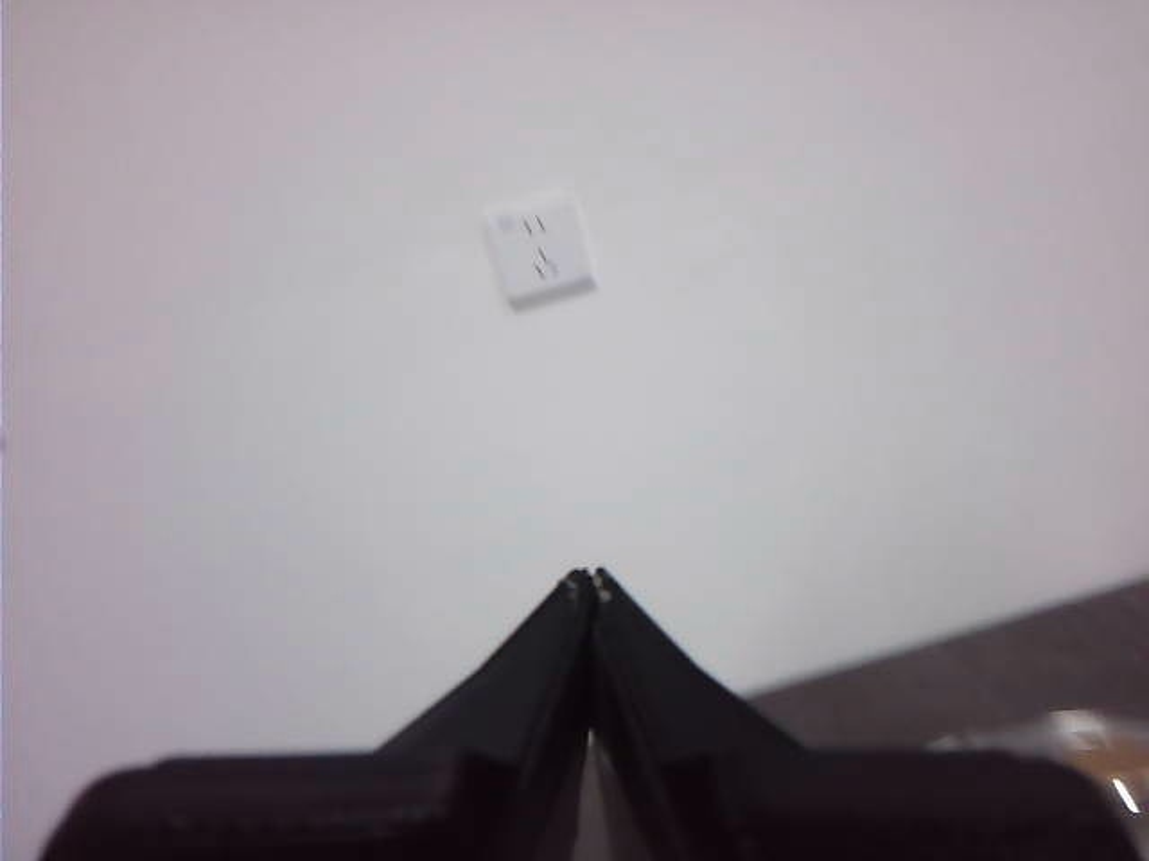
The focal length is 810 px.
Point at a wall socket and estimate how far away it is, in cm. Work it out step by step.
Pixel: (539, 252)
Endpoints: (524, 201), (552, 299)
Span in the image = √((552 - 524)² + (299 - 201)²) = 102 px
Real span ≈ 10.2 cm
Distance from the camera = focal length × real span / span in the image = 810 × 10.2 / 102 = 81.0 cm
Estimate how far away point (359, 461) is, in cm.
83.6
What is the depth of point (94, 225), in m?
0.789
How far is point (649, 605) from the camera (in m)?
0.883
